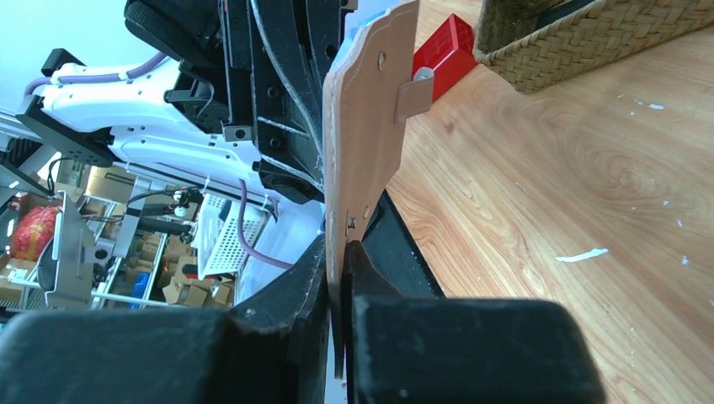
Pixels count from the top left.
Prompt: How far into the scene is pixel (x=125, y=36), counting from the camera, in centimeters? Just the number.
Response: 63.1

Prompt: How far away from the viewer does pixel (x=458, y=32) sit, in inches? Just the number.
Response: 15.7

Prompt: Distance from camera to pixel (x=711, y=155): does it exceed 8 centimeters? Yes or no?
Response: yes

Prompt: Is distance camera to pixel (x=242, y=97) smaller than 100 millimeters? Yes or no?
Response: no

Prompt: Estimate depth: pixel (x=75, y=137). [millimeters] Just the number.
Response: 427

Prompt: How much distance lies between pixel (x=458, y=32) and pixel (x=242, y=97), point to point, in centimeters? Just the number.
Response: 28.2

